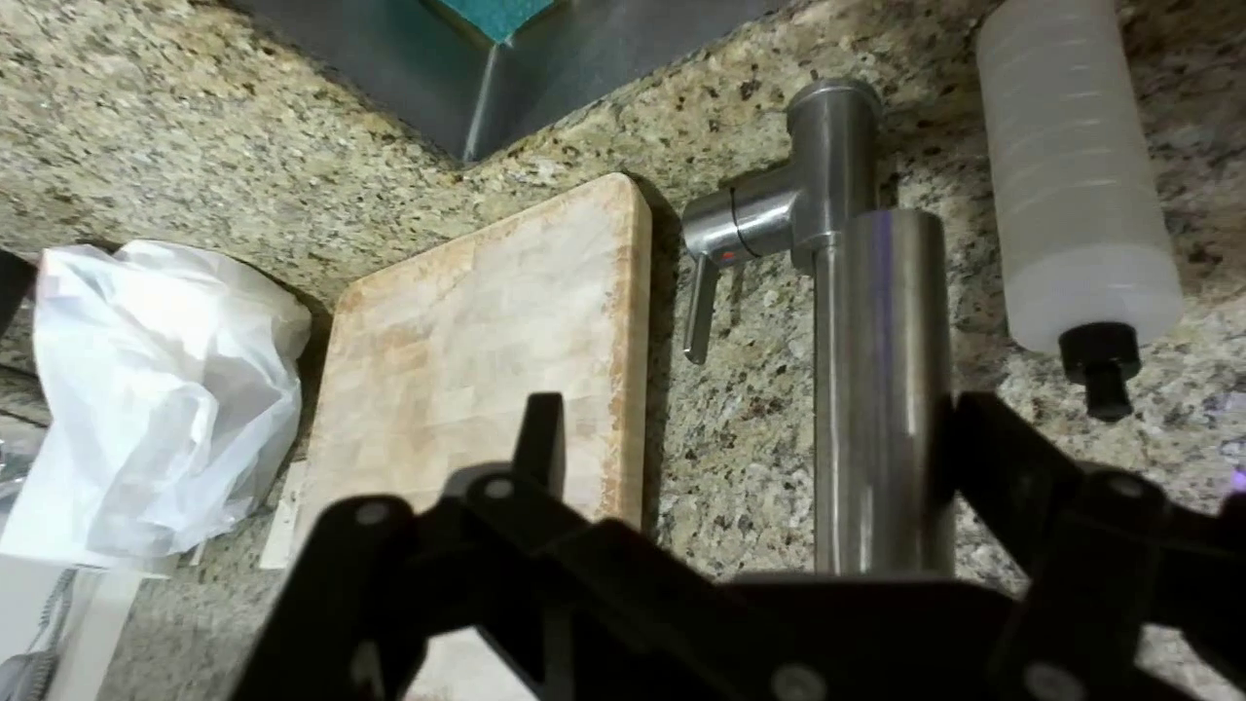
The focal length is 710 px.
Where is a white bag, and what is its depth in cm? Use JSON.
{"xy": [170, 332], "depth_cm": 67.0}
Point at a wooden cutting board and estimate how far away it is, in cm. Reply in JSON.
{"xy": [499, 319], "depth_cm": 54.4}
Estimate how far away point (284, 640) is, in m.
0.083
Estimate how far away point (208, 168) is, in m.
0.566
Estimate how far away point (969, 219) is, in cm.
41.1
